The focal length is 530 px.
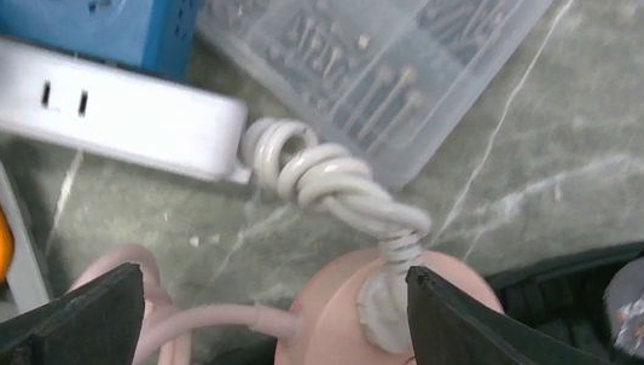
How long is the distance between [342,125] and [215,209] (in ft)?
0.27

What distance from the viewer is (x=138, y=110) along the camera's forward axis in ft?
0.58

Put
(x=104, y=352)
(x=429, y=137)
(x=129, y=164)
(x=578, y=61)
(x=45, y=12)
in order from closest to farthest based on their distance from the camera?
(x=104, y=352)
(x=45, y=12)
(x=129, y=164)
(x=429, y=137)
(x=578, y=61)

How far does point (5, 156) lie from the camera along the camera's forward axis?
10.05 inches

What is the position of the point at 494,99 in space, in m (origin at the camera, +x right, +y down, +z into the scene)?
(0.098, -0.047, 0.309)

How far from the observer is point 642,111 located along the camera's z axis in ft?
1.07

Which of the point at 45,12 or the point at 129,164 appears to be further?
the point at 129,164

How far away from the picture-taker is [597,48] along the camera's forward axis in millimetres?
325

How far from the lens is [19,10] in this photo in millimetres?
172

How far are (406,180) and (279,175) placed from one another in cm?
13.1

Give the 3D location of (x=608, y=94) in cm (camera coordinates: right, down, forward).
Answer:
(17.0, -5.2, 32.3)

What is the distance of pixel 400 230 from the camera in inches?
6.92

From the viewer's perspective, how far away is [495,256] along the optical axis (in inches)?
11.74

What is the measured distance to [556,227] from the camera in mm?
307

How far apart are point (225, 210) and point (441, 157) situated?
0.12 meters

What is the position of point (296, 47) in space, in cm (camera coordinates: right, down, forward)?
(-1.4, -7.3, 29.0)

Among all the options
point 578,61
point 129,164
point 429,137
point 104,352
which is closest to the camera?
point 104,352

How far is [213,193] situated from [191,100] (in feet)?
0.33

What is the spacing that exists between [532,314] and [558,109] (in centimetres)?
12.1

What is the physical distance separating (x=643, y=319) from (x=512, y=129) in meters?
0.12

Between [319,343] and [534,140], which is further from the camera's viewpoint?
[534,140]

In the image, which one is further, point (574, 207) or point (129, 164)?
point (574, 207)

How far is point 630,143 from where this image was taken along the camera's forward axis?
322 millimetres
